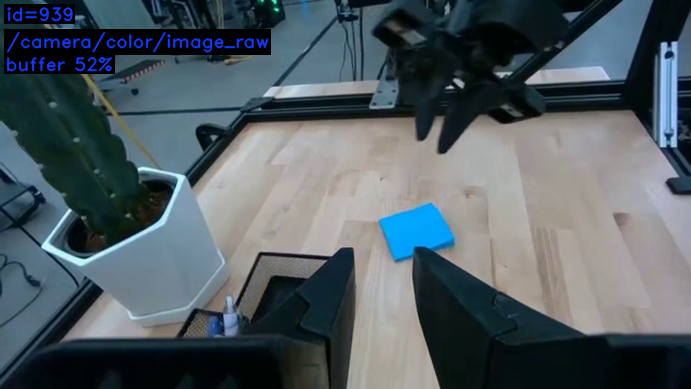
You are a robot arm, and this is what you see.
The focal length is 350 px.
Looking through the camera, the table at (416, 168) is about 55 centimeters away.
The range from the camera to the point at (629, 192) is 44 centimeters.
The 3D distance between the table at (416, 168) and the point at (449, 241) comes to 17 centimeters.
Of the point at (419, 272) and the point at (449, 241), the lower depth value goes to the point at (419, 272).
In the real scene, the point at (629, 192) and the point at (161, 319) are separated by 60 centimeters, point to point.
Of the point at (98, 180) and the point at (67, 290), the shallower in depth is the point at (98, 180).
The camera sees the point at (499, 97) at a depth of 33 centimeters.
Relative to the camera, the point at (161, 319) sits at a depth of 40 centimeters.
